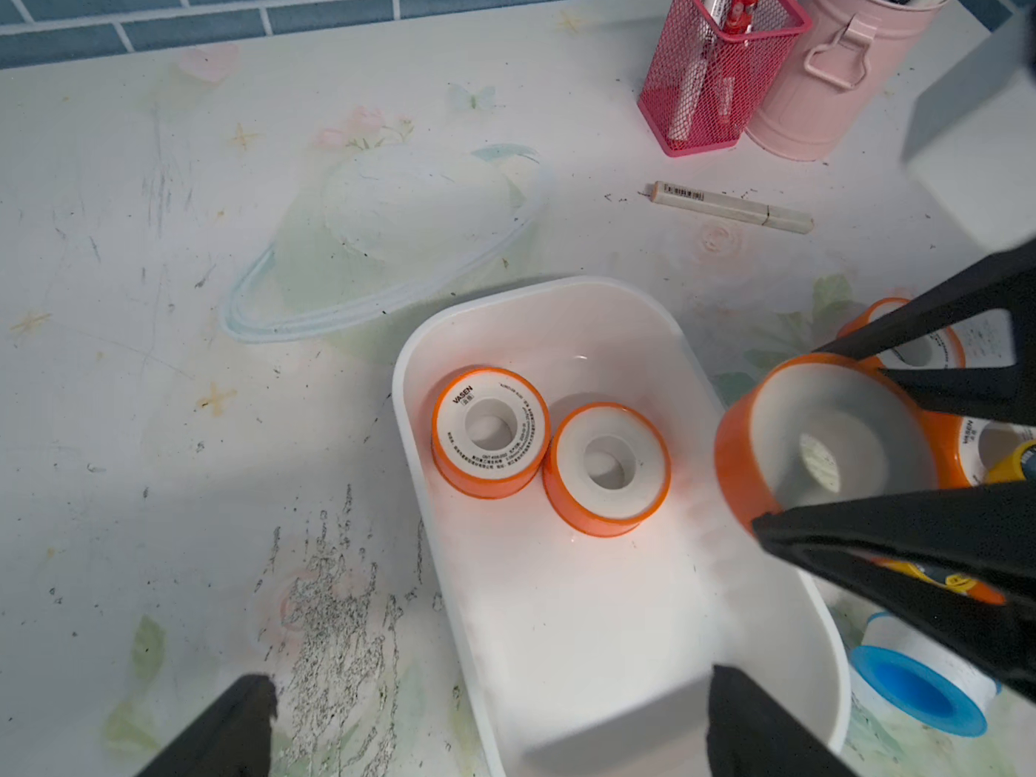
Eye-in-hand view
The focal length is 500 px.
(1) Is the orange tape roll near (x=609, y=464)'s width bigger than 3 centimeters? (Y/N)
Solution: Y
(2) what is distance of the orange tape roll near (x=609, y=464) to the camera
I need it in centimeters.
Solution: 30.3 centimeters
